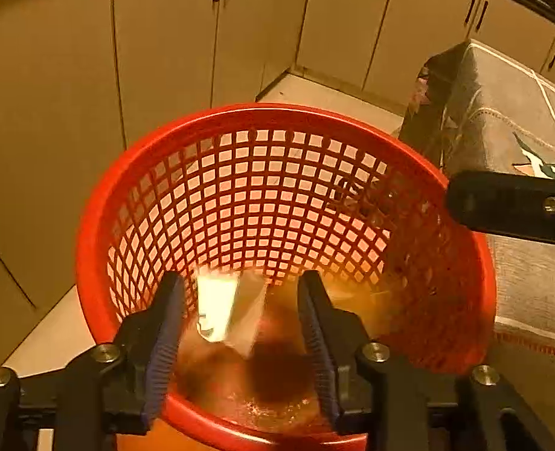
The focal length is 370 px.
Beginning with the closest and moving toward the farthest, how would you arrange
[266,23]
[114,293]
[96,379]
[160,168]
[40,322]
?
[96,379]
[114,293]
[160,168]
[40,322]
[266,23]

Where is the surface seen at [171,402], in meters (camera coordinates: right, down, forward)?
(-0.032, 0.058, 0.107)

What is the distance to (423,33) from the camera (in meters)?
1.32

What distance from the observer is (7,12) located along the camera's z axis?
1.141ft

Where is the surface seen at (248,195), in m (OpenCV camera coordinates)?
(-0.020, -0.021, 0.262)

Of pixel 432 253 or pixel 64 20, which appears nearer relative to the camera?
pixel 432 253

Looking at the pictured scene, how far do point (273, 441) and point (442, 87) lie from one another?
61.8 centimetres

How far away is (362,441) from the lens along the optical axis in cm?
10.9

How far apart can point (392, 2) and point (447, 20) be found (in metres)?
0.24

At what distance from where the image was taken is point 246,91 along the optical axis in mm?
1316

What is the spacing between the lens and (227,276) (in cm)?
27.7

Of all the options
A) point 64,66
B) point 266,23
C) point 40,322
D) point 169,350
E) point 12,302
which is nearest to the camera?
point 169,350

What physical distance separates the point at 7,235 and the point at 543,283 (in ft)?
2.46

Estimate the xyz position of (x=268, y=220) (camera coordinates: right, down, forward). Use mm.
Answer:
(-7, -4, 283)

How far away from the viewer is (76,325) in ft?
2.58

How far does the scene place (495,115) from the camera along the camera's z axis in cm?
30.9

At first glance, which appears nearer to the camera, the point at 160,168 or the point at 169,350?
the point at 169,350

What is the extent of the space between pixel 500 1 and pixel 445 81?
101.9cm

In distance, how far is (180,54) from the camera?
818 mm

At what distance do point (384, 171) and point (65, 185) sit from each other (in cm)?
65.1

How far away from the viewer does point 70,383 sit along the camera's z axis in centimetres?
6.5

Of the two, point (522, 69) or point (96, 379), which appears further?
point (522, 69)

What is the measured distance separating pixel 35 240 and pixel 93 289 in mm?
647
